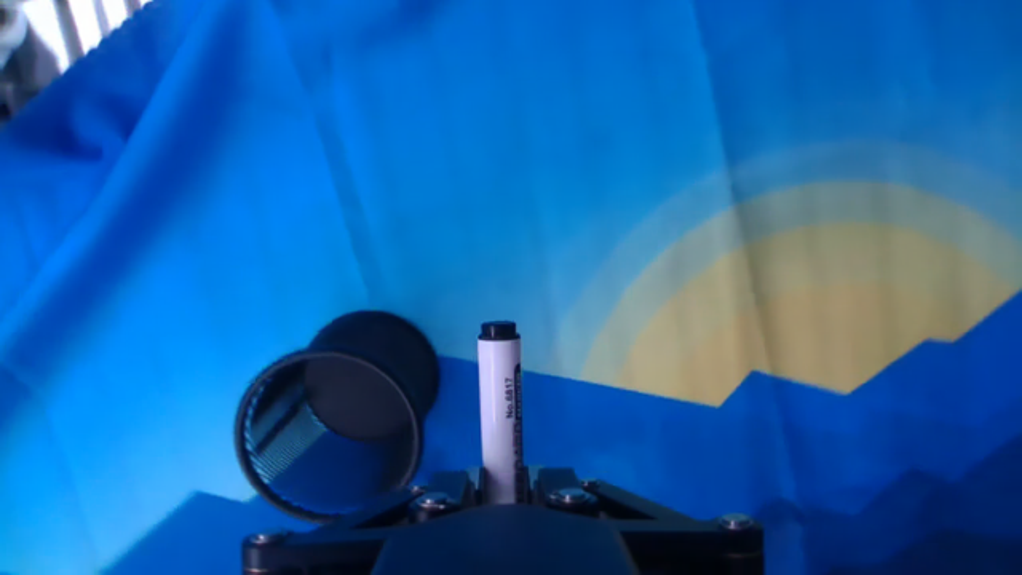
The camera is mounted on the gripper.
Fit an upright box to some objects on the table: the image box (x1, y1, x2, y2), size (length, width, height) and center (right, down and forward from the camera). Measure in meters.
- black mesh pen holder: [235, 311, 439, 522], [0.091, 0.087, 0.095], [-0.086, 0.064, 0.396] m

